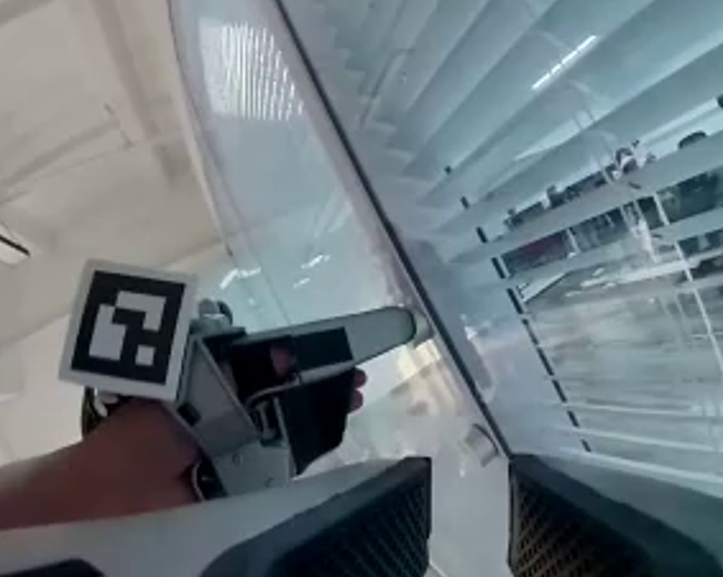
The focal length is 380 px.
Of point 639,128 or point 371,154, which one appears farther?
point 371,154

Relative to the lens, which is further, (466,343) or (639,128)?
(466,343)

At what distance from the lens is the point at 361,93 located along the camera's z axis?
274mm

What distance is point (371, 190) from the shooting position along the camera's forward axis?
286 mm

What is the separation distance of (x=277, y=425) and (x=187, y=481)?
60mm

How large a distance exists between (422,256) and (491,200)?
86 mm

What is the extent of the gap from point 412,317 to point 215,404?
0.414ft

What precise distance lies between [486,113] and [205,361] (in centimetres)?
19.2

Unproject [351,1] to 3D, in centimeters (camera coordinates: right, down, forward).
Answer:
(-1.8, -19.8, 23.6)

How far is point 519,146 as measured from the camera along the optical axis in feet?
0.539

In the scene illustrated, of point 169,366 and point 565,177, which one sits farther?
point 169,366

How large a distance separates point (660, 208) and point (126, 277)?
10.01 inches

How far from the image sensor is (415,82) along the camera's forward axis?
21.4 centimetres

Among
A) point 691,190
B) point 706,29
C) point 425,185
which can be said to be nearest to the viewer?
point 706,29

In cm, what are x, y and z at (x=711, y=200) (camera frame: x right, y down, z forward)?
(11.8, -3.0, 9.5)

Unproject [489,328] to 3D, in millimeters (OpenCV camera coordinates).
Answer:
(85, 28, 253)

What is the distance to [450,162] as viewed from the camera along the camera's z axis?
21.7 cm

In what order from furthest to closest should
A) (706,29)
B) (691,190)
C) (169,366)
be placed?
(169,366), (691,190), (706,29)

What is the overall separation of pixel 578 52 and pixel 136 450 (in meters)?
0.283

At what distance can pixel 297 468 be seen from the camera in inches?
9.61

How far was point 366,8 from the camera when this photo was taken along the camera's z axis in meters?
0.225

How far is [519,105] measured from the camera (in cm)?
15.3

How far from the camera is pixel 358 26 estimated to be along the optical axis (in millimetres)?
242
